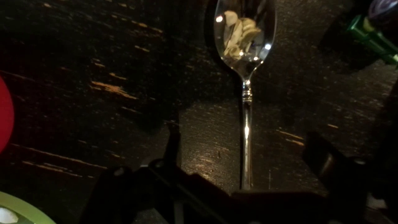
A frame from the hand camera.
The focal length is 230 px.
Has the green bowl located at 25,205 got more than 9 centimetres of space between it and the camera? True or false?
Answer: true
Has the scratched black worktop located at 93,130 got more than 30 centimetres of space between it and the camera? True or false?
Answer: false
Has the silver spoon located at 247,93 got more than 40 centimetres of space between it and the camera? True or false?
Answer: false
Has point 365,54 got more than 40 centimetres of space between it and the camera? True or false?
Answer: false
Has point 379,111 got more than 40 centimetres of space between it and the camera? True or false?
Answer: false
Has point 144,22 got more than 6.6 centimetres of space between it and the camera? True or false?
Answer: true
